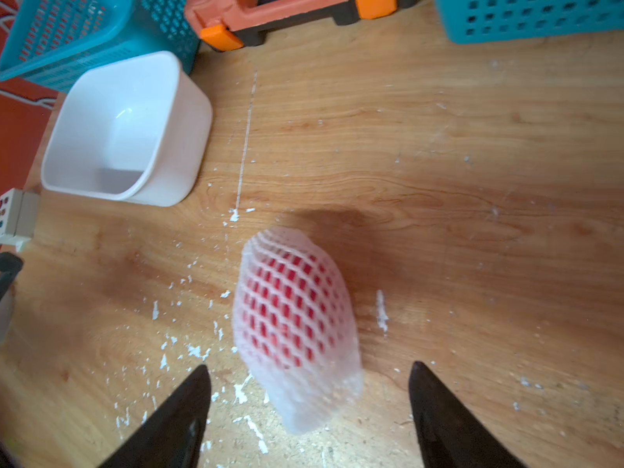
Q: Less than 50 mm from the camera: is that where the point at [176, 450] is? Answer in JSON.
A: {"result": false}
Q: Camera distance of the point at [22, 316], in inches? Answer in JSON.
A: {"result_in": 16.9}
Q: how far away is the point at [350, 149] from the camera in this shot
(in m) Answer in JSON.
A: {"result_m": 0.243}
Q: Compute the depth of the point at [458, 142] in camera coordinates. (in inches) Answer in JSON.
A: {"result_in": 8.1}
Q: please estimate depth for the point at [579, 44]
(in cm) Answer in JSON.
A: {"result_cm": 18.4}
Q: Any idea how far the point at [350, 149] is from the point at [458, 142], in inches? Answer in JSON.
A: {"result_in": 3.5}
